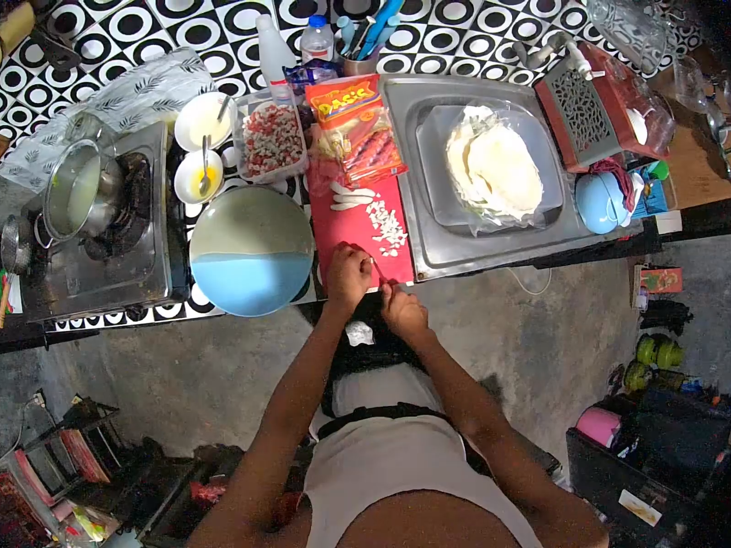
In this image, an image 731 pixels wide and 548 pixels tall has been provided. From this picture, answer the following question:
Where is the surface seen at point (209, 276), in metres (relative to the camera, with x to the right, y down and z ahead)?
(-0.317, 0.006, 0.510)

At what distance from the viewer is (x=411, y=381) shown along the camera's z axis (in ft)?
1.484

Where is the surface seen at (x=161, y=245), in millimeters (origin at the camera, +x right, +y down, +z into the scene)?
(-366, -49, 409)

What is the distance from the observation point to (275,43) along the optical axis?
1.170ft

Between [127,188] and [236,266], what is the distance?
0.297 m

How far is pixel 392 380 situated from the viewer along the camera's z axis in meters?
0.453

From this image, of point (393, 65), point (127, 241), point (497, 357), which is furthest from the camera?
point (497, 357)

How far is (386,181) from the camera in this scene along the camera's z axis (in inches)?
21.85

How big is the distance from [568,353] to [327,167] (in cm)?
186.7

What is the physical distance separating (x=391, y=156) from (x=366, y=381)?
42.8 centimetres

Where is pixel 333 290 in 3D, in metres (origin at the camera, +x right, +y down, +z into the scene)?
(-0.055, 0.029, 0.476)

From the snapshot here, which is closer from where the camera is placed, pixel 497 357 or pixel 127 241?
pixel 127 241

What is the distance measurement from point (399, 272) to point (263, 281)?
0.271 meters

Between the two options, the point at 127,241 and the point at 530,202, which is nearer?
the point at 127,241

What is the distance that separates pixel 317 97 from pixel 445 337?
3.878 feet

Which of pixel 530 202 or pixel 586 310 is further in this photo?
pixel 586 310

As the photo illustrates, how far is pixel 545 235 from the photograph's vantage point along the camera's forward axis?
2.002ft

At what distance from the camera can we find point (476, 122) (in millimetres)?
519

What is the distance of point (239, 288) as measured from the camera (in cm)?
51.7

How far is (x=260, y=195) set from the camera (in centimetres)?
50.7

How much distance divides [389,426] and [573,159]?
0.783 meters

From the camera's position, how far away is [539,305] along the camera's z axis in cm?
147.7

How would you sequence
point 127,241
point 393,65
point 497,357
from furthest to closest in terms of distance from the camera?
point 497,357 → point 393,65 → point 127,241
